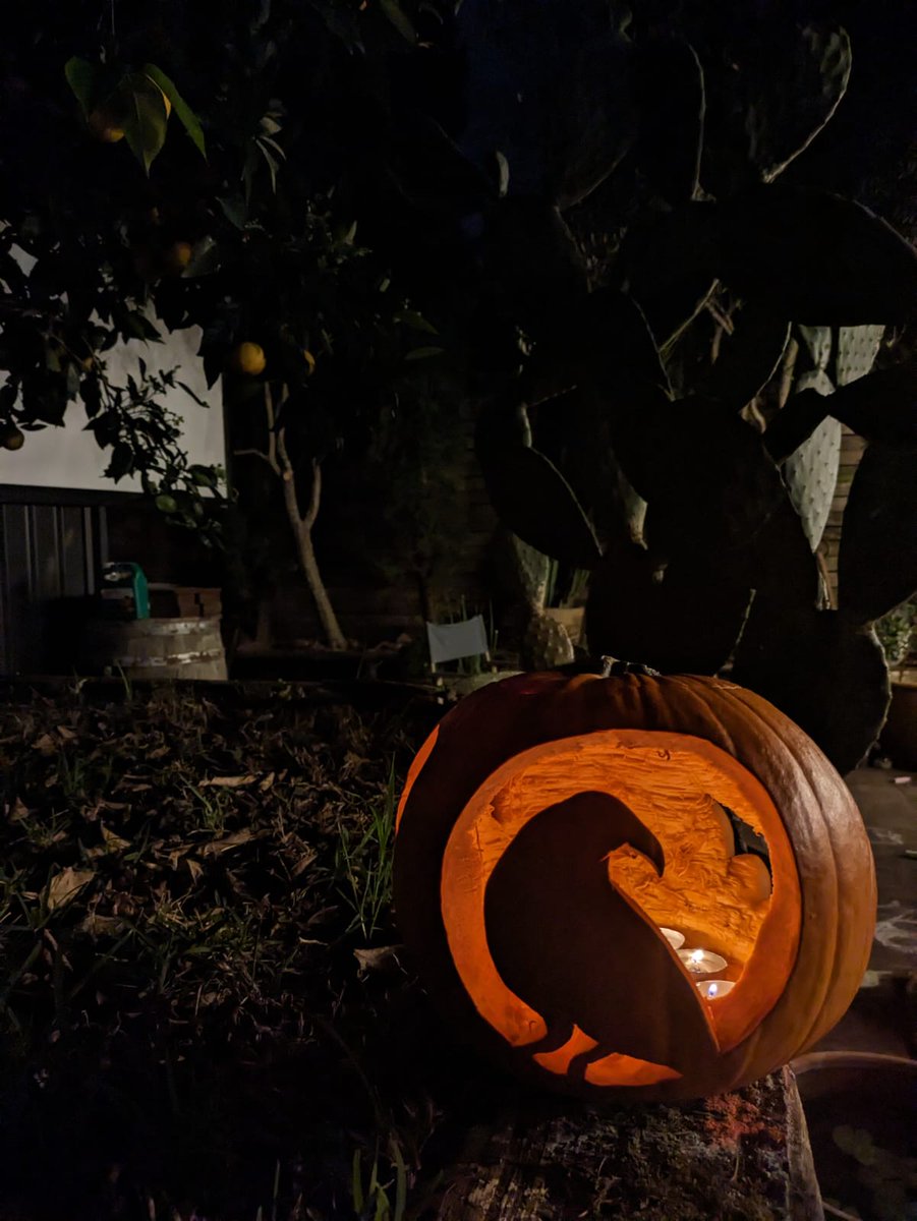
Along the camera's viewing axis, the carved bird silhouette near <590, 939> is 63.3 cm out.
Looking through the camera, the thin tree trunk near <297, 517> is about 378.3 cm away.
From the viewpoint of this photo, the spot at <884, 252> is 75.2 cm away.
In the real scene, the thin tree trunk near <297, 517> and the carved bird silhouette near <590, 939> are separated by 328.3 cm, point to point.
